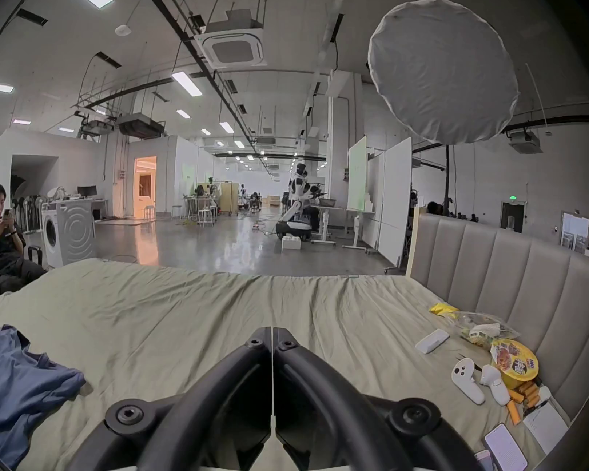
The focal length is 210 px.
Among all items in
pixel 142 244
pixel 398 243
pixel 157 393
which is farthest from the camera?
pixel 142 244

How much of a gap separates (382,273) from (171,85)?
23.606 feet

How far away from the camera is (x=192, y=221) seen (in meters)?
5.436

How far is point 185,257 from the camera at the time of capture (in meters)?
2.745

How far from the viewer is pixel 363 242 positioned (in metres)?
4.093

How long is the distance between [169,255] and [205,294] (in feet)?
8.497

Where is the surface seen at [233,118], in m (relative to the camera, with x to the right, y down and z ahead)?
(-2.037, -4.110, 6.260)

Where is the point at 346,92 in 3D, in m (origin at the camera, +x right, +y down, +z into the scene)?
(1.642, -4.235, 5.144)

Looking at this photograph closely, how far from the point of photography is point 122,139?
16.187 feet

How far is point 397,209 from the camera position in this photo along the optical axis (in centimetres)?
263.6

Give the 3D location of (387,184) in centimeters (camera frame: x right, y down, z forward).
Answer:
(147.1, -80.0, 298.8)

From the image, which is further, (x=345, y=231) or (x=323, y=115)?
(x=323, y=115)

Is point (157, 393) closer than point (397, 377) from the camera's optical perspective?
Yes

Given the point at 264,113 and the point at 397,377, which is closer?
the point at 397,377

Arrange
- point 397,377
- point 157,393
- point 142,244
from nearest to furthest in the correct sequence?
point 157,393 < point 397,377 < point 142,244

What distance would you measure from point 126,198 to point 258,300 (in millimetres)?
7581

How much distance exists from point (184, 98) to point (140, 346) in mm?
7391

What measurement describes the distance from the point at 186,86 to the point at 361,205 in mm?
4465

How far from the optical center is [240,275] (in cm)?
90.5

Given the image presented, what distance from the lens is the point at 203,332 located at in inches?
18.87

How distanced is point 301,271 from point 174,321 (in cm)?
208.0

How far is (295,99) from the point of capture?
594.3 cm

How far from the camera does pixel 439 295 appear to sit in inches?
29.87
